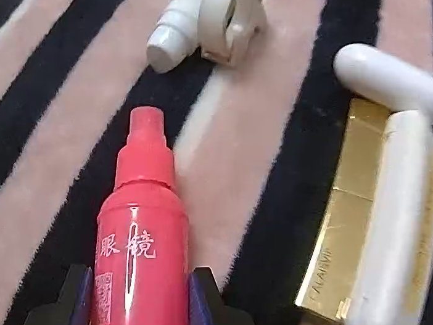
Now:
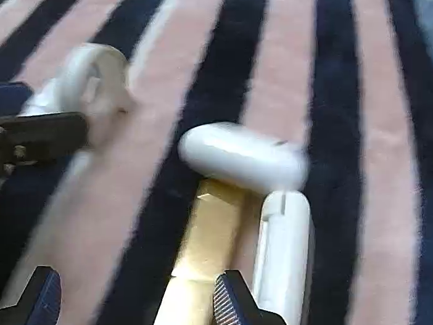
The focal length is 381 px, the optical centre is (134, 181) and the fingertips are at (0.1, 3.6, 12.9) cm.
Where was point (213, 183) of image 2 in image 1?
[363, 102]
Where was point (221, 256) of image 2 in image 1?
[373, 174]
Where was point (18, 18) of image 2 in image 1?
out of view
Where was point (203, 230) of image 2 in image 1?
[355, 147]
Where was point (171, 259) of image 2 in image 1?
[330, 171]
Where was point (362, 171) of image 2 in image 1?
out of view
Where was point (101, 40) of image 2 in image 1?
out of view
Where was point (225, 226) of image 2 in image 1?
[375, 145]
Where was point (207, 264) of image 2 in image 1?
[361, 180]
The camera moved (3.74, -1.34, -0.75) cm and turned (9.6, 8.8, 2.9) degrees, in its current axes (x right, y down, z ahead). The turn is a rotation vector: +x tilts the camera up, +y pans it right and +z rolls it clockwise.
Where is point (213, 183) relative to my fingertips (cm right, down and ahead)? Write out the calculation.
Match in image 1: (363, 102)
Lens distortion: too large to triangulate
Depth ≈ 15.6 cm
Right of the camera = (x - centre x) × depth / focal length = (213 - 134) × 15.6 / 381 = 3.2 cm
Down from the camera = (y - centre y) × depth / focal length = (183 - 181) × 15.6 / 381 = 0.1 cm
From the fingertips = (right, down, depth) - fingertips = (3.2, 0.1, 15.6) - (0.1, 3.6, 12.9) = (3.1, -3.5, 2.7) cm
Between the fingers? no
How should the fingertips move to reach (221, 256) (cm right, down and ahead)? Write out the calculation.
Match in image 1: (373, 174)
Lens distortion: too large to triangulate
Depth ≈ 13.7 cm
Right of the camera ≈ 3.3 cm
Down from the camera ≈ 2.8 cm
From the fingertips = (right, down, depth) - fingertips = (3.3, 2.8, 13.7) - (0.1, 3.6, 12.9) = (3.2, -0.8, 0.8) cm
Between the fingers? maybe
